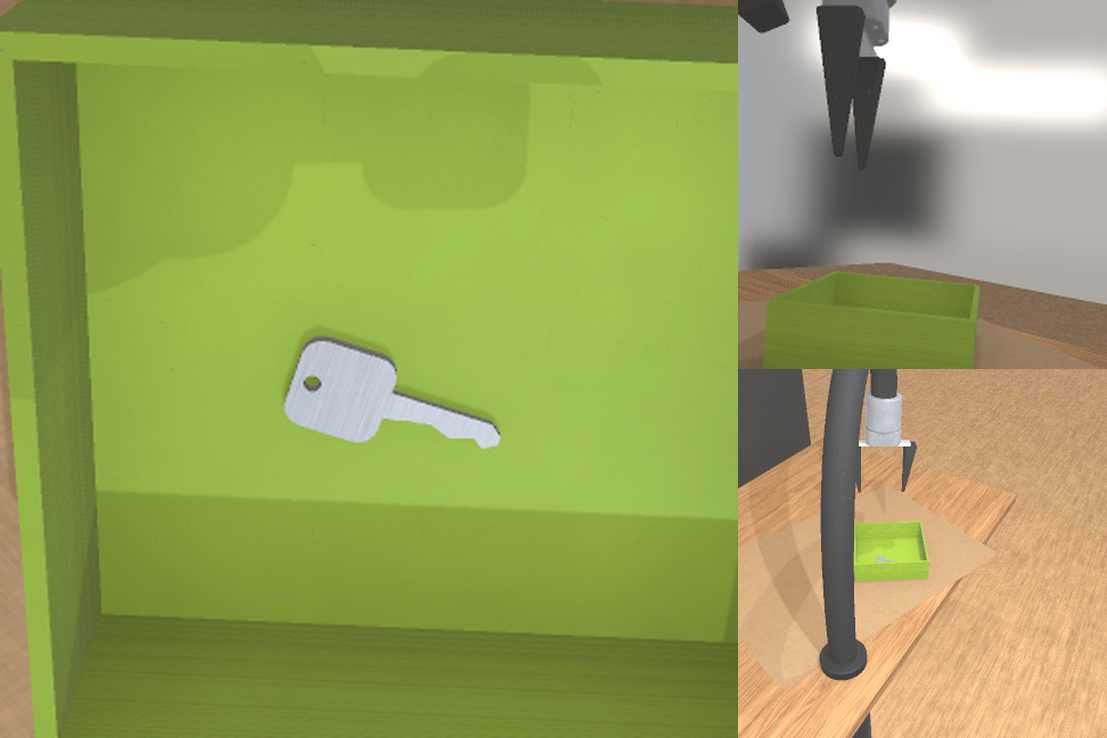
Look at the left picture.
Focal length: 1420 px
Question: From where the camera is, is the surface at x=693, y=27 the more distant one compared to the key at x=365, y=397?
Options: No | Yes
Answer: No

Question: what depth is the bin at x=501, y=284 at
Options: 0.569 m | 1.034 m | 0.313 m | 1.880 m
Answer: 0.313 m

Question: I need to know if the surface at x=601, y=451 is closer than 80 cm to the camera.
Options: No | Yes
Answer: Yes

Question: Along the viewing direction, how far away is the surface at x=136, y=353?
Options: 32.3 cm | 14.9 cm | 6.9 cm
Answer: 32.3 cm

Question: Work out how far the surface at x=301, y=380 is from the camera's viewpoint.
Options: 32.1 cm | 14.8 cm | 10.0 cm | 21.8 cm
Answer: 32.1 cm

